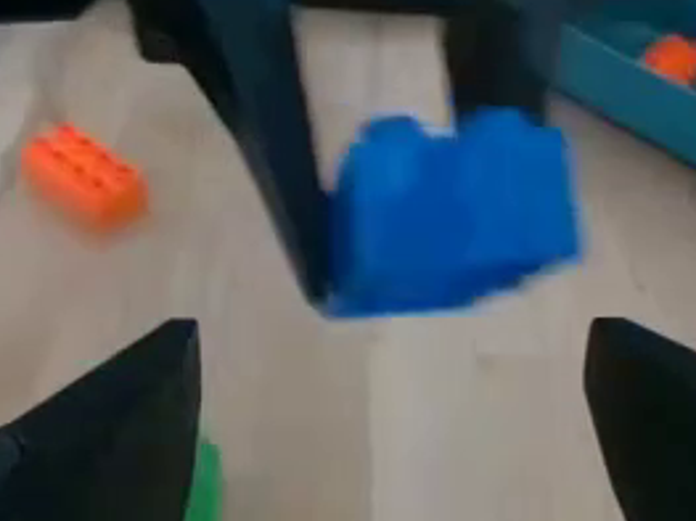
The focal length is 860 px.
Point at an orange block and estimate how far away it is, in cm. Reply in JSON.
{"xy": [91, 186], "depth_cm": 41.5}
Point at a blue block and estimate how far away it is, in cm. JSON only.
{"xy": [451, 202], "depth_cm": 13.2}
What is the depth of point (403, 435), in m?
0.34
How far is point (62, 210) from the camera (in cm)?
43.2
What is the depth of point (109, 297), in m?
0.39
